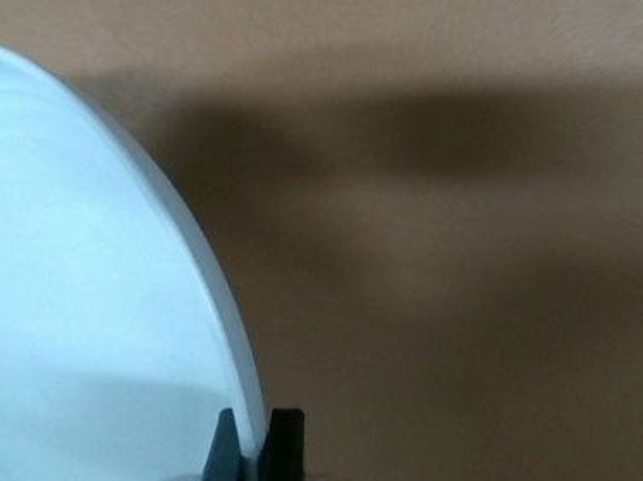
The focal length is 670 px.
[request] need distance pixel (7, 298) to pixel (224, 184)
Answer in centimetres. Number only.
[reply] 8.5
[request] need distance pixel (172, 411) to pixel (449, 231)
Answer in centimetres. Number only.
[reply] 10.5
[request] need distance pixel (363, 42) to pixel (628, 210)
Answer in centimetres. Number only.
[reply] 9.9
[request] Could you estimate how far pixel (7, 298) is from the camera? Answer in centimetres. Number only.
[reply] 21.3
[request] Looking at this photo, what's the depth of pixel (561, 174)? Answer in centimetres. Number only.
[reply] 20.8
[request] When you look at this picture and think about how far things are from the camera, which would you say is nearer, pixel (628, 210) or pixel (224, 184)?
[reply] pixel (628, 210)
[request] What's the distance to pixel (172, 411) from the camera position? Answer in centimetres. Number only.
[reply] 19.2
